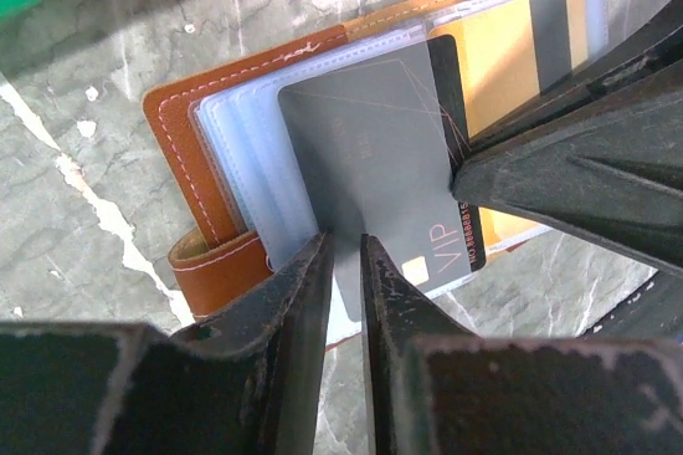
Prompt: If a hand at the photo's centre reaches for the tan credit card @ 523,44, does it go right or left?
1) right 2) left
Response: 1

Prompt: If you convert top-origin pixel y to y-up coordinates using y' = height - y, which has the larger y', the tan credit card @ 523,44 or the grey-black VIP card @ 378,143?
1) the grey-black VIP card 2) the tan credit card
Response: 2

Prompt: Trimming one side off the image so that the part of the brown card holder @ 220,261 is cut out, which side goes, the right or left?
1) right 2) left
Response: 2

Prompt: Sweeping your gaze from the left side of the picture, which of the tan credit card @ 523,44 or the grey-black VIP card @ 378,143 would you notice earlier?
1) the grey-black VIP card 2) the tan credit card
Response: 1

